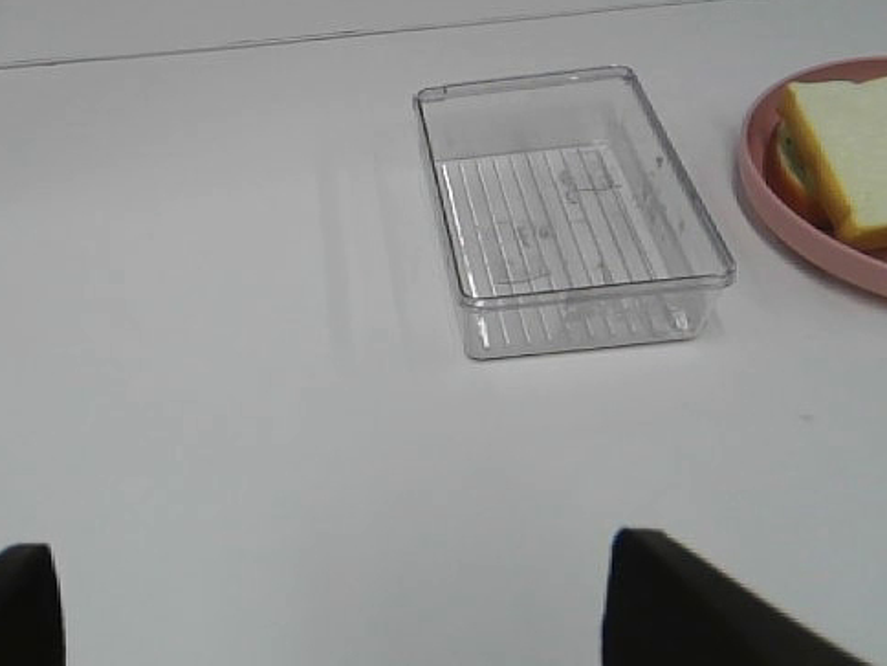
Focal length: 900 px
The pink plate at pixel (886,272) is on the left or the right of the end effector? right
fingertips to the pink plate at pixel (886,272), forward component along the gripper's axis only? 0.341 m
